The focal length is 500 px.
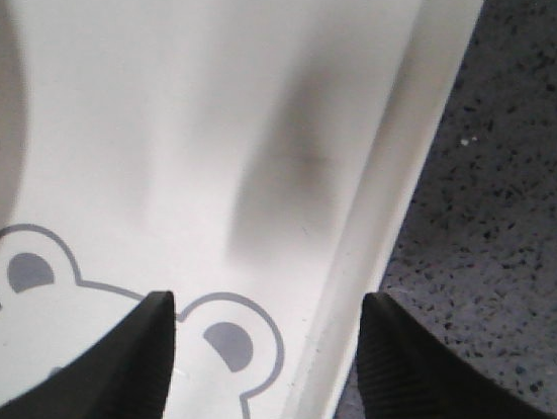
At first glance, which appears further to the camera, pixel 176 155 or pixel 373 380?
pixel 176 155

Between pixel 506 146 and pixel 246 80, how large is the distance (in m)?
0.073

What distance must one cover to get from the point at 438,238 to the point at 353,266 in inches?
1.01

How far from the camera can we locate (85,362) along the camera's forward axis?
83 mm

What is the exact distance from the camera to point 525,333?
0.144 metres

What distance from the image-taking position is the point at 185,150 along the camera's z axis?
0.151 meters

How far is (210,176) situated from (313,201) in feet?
0.106

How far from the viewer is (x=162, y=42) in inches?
5.71

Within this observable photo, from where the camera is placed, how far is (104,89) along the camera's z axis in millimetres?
151

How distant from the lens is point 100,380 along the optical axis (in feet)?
0.256

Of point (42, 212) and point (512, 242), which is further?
point (42, 212)

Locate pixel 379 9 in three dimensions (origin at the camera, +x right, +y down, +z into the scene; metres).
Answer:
(0.027, -0.053, 0.133)

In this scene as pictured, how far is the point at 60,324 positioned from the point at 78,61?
8.8 cm

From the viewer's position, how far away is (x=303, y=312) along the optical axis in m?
0.157

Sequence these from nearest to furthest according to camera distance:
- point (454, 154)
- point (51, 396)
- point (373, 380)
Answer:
1. point (51, 396)
2. point (373, 380)
3. point (454, 154)

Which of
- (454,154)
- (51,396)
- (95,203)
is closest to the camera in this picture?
(51,396)

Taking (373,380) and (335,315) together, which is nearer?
(373,380)

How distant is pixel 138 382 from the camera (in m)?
0.087

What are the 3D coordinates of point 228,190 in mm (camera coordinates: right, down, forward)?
(-15, -6, 151)

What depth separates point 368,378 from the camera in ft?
0.363

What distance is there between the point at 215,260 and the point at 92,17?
81 millimetres

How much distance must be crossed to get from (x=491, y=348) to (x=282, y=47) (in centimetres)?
10.4

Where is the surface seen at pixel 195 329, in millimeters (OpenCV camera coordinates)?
(-27, 39, 164)
